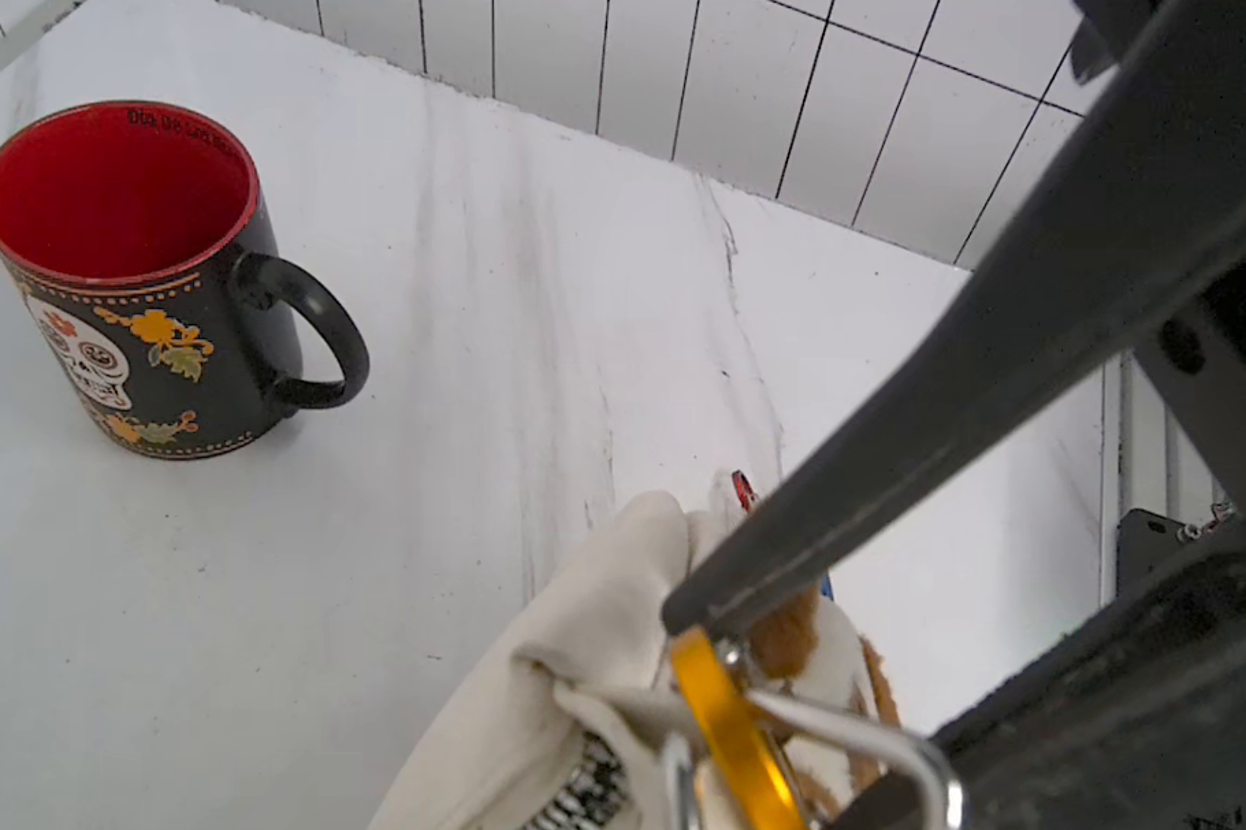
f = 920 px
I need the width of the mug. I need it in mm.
About 98 millimetres.
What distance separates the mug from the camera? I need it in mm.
Looks like 400 millimetres.
